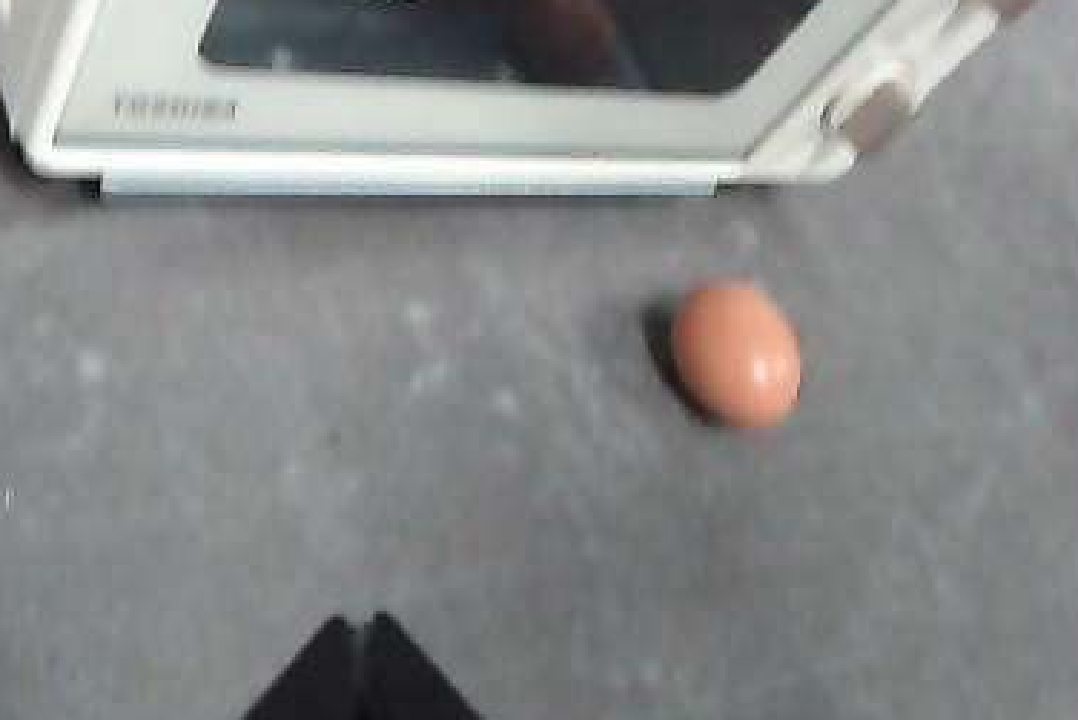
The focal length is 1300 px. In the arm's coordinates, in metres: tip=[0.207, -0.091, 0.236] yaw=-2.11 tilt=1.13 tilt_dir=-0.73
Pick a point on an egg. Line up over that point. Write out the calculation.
Egg: at (735, 354)
Where the gripper would land: below the picture
Offset right in the picture ≈ 0.219 m
Offset up in the picture ≈ 0.258 m
Picture right, in the arm's axes = (cos(yaw), sin(yaw)) = (cos(-2.11), sin(-2.11)) = (-0.513, -0.858)
Picture up, in the arm's axes = (-sin(yaw), cos(yaw)) = (0.858, -0.513)
Move = offset right * picture right + offset up * picture up = 0.219 * (-0.513, -0.858) + 0.258 * (0.858, -0.513) = (0.109, -0.320) m
Goal = tip + move = (0.207, -0.091) + (0.109, -0.320) = (0.316, -0.411) m
Length of the move = sqrt(0.109^2 + (-0.320)^2) = 0.338 m
Lined up before the move (within 0.02 m)? 0.338 >= 0.02, so no
